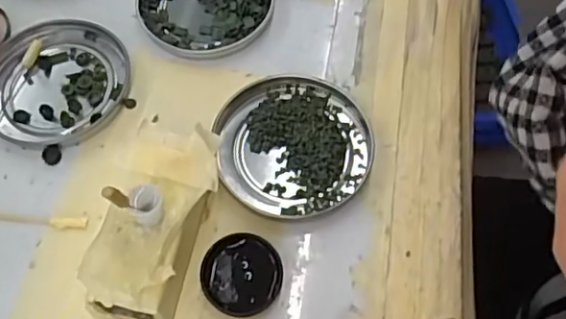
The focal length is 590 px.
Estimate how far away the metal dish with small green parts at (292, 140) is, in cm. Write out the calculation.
Endpoints: (216, 151), (373, 150)
True size ≈ 8.0 cm
Apparent size = √((373 - 216)² + (151 - 150)²) = 157 px
Distance = focal length × true size / apparent size = 590 × 8.0 / 157 = 30.1 cm
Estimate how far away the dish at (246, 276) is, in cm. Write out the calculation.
Endpoints: (241, 233), (241, 318)
True size ≈ 3.8 cm
Apparent size = 318 - 233 = 85 px
Distance = focal length × true size / apparent size = 590 × 3.8 / 85 = 26.4 cm
